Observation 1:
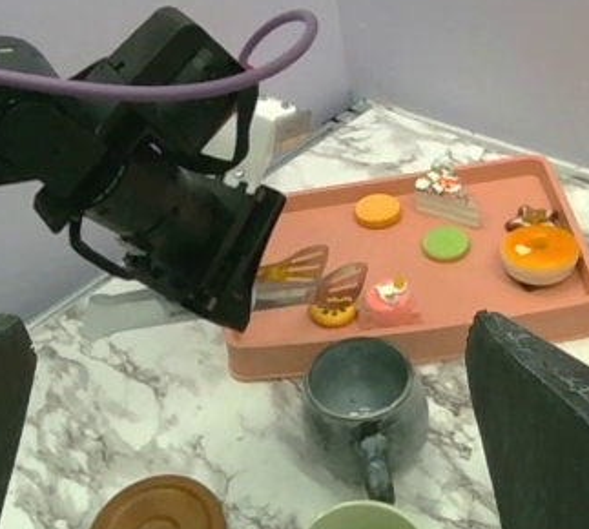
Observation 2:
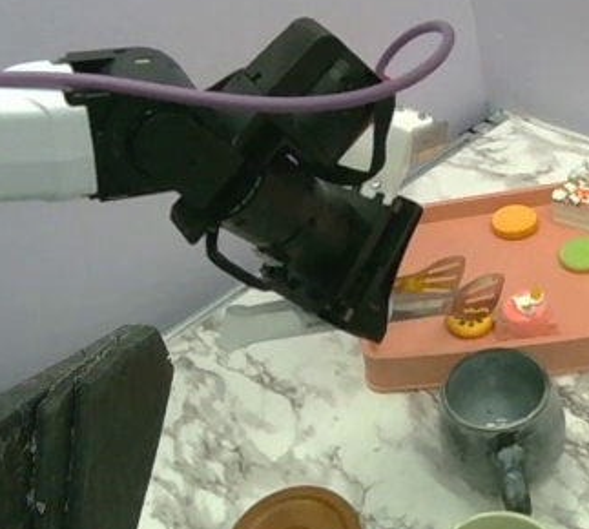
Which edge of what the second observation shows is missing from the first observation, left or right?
left

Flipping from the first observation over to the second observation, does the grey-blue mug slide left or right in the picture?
right

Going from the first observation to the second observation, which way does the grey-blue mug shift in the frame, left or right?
right

